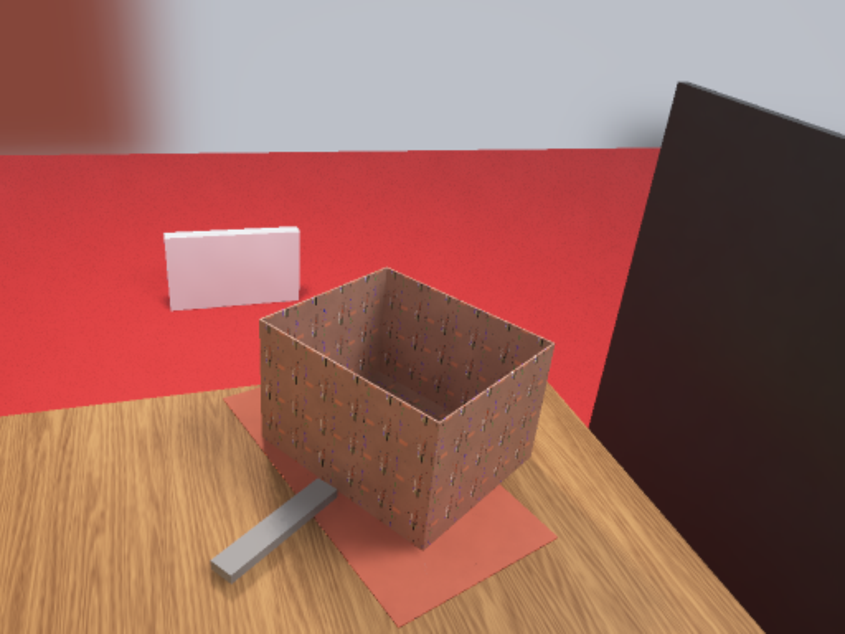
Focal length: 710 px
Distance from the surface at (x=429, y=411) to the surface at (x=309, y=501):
0.273 m
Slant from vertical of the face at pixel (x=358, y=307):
0°
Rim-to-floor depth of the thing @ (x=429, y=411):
0.193 m
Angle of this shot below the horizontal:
29°
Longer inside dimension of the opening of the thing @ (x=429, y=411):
0.299 m
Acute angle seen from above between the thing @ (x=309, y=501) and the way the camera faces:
32°
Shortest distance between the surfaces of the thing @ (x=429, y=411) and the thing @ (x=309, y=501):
0.009 m
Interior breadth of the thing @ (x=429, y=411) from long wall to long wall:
0.245 m
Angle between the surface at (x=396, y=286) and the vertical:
0°
